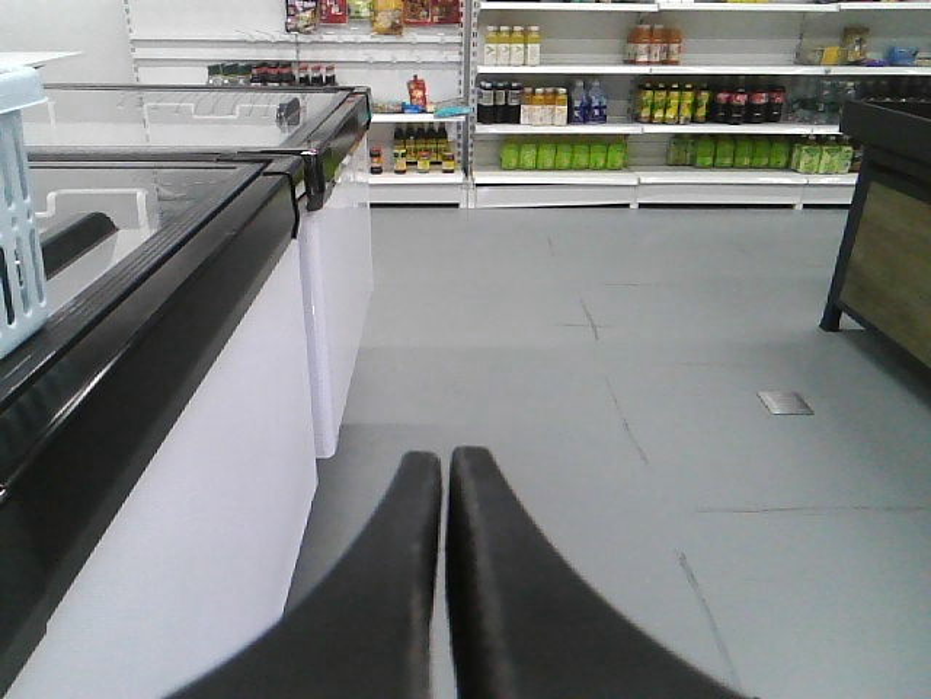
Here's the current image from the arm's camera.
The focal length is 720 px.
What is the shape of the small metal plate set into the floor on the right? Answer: The small metal plate is four-sided and appears roughly square.
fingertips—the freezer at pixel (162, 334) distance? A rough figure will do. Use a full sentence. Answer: The freezer at pixel (162, 334) is located 389 mm from the end effector's fingertips.
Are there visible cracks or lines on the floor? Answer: Yes, there are.
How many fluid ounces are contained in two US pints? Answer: 32 US fluid ounces
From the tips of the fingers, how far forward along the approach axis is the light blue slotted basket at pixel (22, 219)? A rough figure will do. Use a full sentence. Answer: Moving straight along its axis, the tool tip reaches the level of the light blue slotted basket at pixel (22, 219) after 297 mm.
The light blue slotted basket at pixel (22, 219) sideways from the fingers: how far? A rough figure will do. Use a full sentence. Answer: To be in line with the light blue slotted basket at pixel (22, 219), the fingertips should slide 231 mm left.
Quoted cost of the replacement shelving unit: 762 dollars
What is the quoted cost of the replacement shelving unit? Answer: 762 dollars
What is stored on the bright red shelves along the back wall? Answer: The shelves along the back wall are white rather than red, and they hold bottled drinks and other packaged goods.
